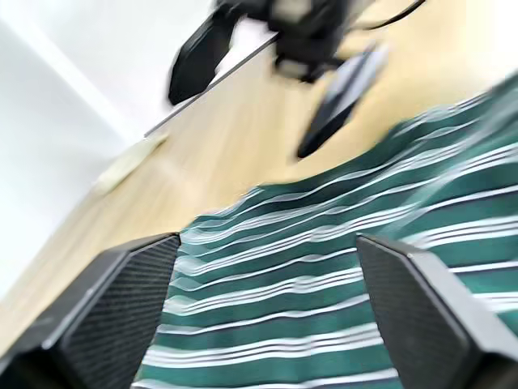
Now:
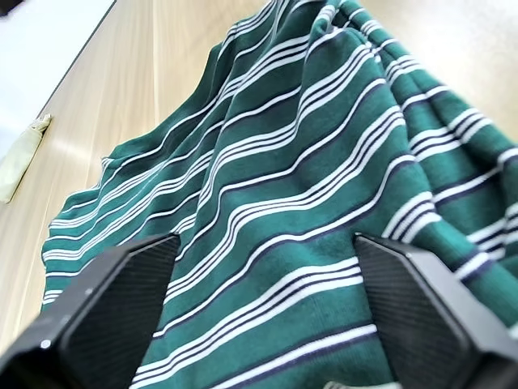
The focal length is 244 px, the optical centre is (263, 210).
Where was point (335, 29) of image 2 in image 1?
out of view
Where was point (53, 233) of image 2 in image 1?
hidden
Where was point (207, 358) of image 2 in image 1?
out of view
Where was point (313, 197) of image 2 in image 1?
out of view
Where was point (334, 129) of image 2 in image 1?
out of view
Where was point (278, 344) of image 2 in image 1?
out of view
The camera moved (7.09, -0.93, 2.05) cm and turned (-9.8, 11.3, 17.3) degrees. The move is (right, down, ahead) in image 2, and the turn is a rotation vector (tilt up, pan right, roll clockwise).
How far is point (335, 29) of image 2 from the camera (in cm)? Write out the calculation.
Match in image 1: out of view, so can't triangulate
Depth ≈ 11.5 cm
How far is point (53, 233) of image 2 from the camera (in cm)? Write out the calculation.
Match in image 1: hidden, so can't triangulate
Depth ≈ 24.7 cm
